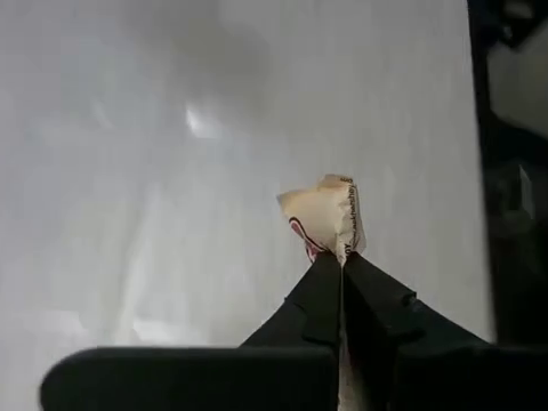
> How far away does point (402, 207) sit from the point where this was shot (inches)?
About 11 in from the camera.
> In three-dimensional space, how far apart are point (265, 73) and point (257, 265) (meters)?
Estimated: 0.17 m.
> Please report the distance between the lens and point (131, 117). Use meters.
The depth is 0.29 m.
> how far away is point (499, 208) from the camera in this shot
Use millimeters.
About 300 mm.
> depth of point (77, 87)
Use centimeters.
30 cm.
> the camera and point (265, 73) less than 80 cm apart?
Yes.
